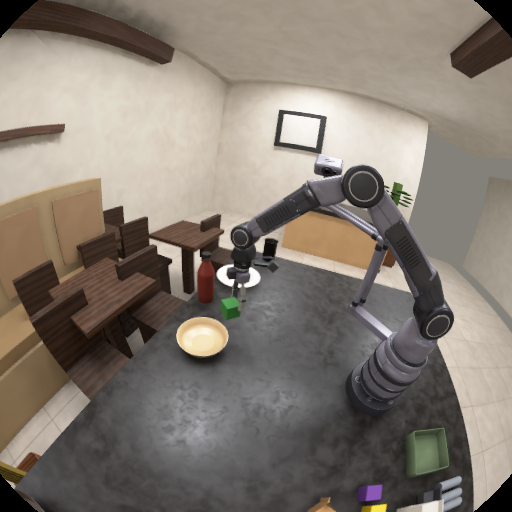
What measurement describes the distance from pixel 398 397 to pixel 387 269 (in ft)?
13.07

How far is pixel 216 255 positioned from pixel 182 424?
6.249 feet

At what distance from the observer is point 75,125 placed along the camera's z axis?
4.715 ft

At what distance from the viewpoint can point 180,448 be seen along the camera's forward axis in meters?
0.30

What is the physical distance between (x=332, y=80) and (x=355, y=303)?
5.01 metres

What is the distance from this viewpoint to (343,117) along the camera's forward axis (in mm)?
3790

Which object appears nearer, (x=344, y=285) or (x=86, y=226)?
(x=344, y=285)

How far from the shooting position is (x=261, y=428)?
38.8cm

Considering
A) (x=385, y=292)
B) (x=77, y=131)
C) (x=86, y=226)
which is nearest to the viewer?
(x=385, y=292)

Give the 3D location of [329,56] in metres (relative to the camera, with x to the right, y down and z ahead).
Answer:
(1.306, -3.544, 2.171)

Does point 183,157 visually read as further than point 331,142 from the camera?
No

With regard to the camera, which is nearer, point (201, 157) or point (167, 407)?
point (167, 407)

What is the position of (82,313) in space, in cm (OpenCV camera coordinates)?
(-90.9, 30.1, 75.7)

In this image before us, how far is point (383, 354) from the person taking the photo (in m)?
0.42

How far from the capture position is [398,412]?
398 mm

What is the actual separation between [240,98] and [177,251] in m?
4.41

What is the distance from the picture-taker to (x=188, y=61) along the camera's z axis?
2.62 m

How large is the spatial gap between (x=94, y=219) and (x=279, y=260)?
1741 millimetres

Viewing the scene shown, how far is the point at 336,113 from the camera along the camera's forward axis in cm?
380.1

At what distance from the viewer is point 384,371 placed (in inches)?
15.36

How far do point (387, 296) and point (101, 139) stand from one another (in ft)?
11.91

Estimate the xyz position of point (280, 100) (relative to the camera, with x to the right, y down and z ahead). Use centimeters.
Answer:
(62.1, -394.0, 405.9)

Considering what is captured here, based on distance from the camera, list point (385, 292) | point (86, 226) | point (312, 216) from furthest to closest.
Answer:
point (312, 216) → point (86, 226) → point (385, 292)
